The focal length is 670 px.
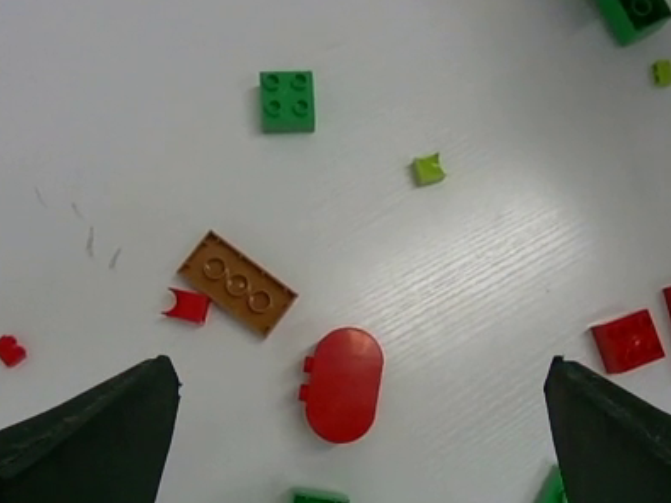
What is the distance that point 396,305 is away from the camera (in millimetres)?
402

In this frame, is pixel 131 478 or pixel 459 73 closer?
pixel 131 478

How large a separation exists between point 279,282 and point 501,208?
0.483 ft

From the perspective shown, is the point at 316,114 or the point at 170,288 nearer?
the point at 170,288

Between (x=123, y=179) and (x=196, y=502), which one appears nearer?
(x=196, y=502)

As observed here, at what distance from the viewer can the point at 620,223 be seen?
41.9 cm

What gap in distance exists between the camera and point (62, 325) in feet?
1.277

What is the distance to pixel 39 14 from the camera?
422 mm

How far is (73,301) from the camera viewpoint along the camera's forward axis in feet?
1.286

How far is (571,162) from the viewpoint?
1.394 ft

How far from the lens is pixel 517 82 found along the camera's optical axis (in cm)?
43.3

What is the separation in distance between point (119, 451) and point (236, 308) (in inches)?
10.65

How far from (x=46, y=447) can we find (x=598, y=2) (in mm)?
452

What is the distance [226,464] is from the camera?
0.379m

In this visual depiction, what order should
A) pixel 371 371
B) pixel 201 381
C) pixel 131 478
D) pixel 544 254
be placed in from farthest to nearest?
1. pixel 544 254
2. pixel 201 381
3. pixel 371 371
4. pixel 131 478

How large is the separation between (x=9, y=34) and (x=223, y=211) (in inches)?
6.51

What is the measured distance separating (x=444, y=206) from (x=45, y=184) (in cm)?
23.7

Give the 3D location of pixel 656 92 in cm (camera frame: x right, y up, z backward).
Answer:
(21.6, 10.7, -43.7)

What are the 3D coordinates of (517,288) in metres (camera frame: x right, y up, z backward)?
(0.113, -0.023, -0.407)

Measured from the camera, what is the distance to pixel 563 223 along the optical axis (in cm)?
41.7

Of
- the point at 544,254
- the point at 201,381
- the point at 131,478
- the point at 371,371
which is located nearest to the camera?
the point at 131,478

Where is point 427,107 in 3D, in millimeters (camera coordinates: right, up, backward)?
(59, 91, -426)

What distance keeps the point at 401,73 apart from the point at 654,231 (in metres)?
0.193
